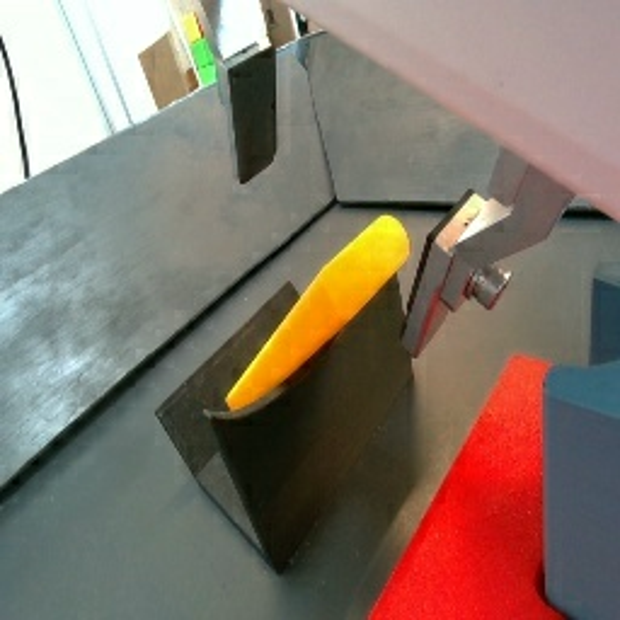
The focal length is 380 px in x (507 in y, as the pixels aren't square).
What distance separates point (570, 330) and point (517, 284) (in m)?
0.049

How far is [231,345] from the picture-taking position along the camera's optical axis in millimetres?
262

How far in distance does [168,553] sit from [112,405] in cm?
16.4

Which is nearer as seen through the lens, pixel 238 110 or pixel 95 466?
pixel 238 110

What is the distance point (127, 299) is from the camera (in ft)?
1.200

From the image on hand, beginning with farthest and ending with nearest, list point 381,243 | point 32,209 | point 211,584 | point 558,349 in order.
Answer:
point 32,209 → point 558,349 → point 211,584 → point 381,243

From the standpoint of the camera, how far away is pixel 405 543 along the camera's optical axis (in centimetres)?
16.6

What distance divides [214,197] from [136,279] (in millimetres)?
116

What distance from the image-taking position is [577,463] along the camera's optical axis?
71 millimetres

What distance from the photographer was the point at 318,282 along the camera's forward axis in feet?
0.395

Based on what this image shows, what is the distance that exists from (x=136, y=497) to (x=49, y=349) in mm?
158

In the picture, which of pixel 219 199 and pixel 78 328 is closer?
pixel 78 328

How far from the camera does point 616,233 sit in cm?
26.2

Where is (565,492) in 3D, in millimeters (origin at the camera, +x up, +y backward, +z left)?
(-27, -76, -53)

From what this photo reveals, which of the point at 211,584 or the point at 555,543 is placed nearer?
the point at 555,543

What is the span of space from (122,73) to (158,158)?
138mm

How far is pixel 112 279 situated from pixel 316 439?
277mm

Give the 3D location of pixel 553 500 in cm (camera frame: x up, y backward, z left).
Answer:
(-3.0, -7.9, -5.3)

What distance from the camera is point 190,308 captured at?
38.0 cm

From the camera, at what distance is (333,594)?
162 millimetres

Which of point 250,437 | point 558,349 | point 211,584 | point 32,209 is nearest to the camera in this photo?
point 250,437

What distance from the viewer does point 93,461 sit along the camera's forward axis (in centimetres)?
28.8

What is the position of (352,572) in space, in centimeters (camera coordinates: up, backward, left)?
(-8.6, -16.6, -2.2)
